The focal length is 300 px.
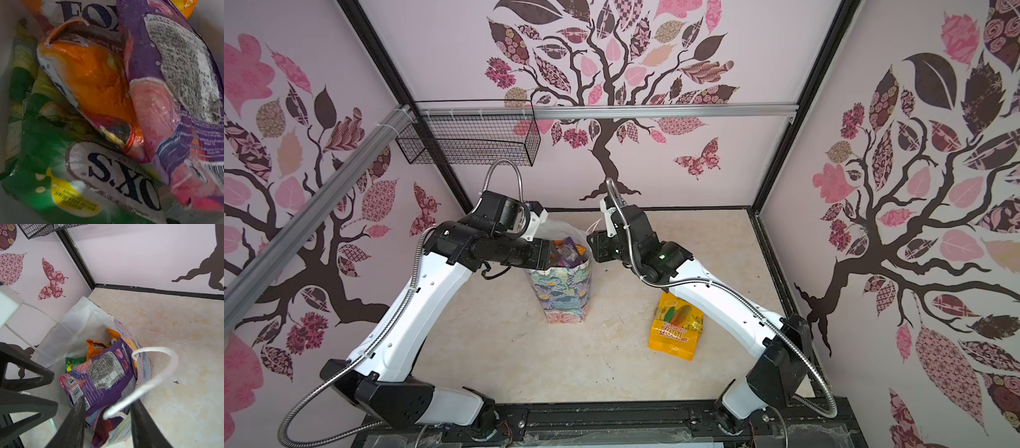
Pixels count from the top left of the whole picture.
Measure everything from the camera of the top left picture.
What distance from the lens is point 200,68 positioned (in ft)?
0.52

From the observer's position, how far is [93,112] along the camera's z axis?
0.17 metres

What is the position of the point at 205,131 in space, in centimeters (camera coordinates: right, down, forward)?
(4.4, 0.9, 13.7)

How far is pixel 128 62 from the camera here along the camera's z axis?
0.15 metres

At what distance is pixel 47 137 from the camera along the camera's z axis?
0.18 metres

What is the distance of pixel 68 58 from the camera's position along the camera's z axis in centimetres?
15.8

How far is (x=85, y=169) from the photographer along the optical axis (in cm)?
17.2

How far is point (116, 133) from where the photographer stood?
174mm

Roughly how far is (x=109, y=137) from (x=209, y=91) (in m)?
0.06

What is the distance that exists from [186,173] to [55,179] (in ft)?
0.23

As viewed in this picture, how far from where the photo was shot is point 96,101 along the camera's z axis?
16.4 cm

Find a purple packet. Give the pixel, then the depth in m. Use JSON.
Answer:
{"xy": [185, 101], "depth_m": 0.138}

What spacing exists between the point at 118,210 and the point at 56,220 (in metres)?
0.03

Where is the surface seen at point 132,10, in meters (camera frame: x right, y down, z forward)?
(0.011, -0.051, 0.161)
